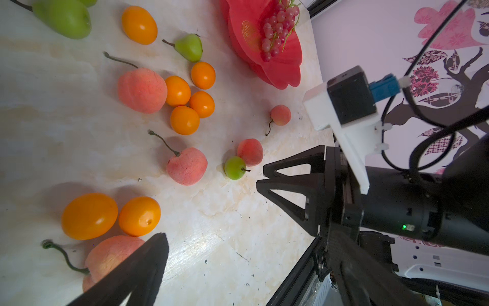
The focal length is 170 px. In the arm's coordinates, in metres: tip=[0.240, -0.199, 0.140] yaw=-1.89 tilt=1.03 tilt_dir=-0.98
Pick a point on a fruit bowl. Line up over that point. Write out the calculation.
Fruit bowl: at (245, 14)
Spot straight below the gripper: (158, 222)
Offset right in the image ≈ 0.120 m
Offset up in the image ≈ 0.362 m
Image right, in the arm's axes = (cos(yaw), sin(yaw)) = (cos(-1.89), sin(-1.89)) = (-0.314, -0.949)
Image up, in the arm's axes = (-sin(yaw), cos(yaw)) = (0.949, -0.314)
Move = offset right * image right + offset up * image up = 0.120 * (-0.314, -0.949) + 0.362 * (0.949, -0.314) = (0.306, -0.228) m
New position = tip + move = (0.240, -0.199) + (0.306, -0.228) = (0.546, -0.427) m
Length of the move = sqrt(0.306^2 + (-0.228)^2) = 0.382 m
Lined up already (within 0.02 m)? 0.382 >= 0.02, so no
